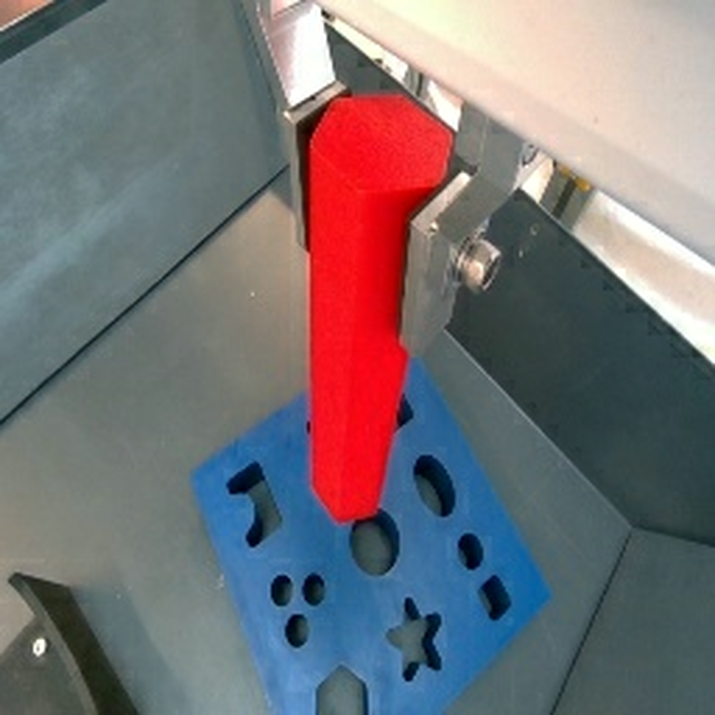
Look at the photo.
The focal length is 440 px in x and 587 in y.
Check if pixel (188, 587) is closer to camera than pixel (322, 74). no
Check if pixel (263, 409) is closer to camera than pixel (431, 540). no
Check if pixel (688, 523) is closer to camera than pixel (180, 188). yes
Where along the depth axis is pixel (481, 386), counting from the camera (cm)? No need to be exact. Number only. 48
